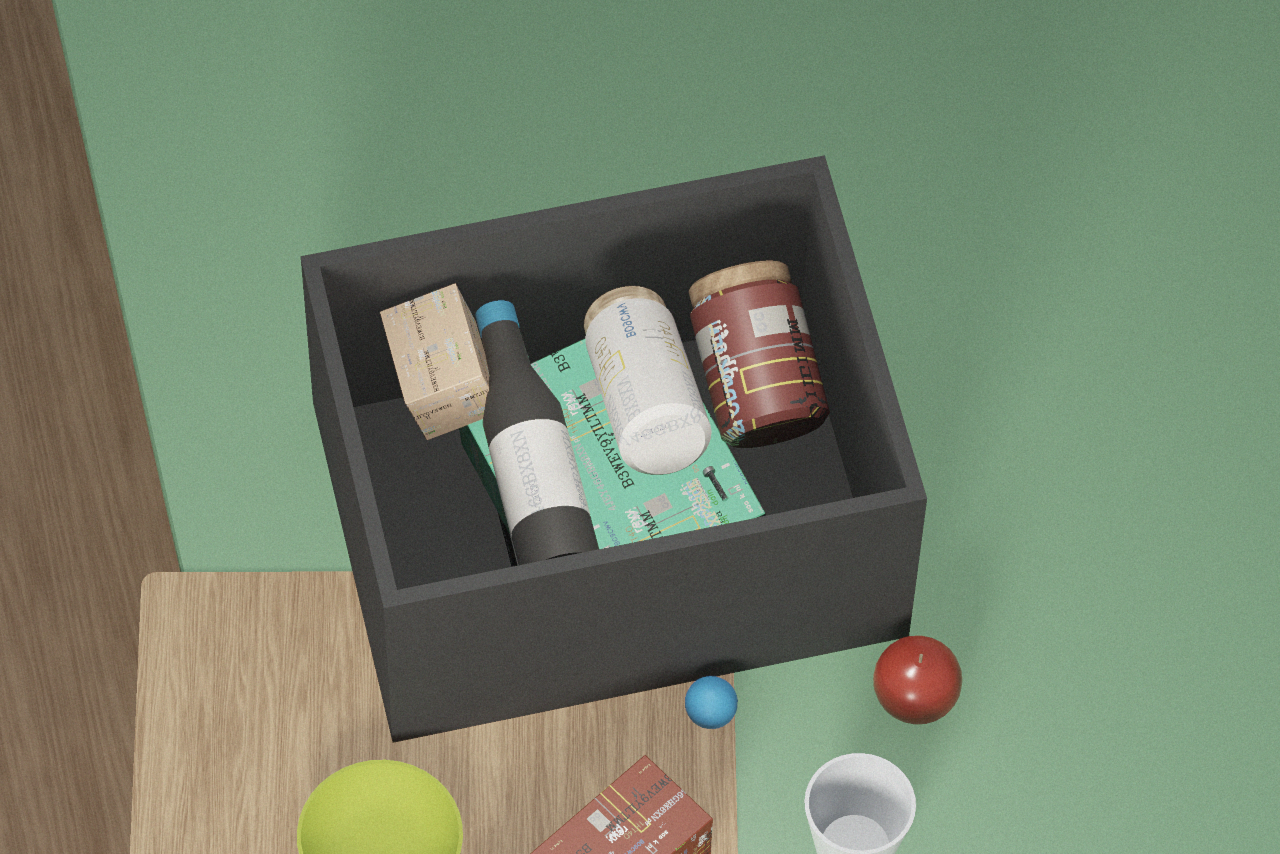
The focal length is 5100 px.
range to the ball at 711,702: 3.79 m.
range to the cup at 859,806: 3.78 m.
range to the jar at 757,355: 3.76 m.
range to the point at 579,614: 3.71 m.
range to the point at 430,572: 3.88 m.
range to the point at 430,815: 3.78 m.
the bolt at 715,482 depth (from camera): 3.77 m.
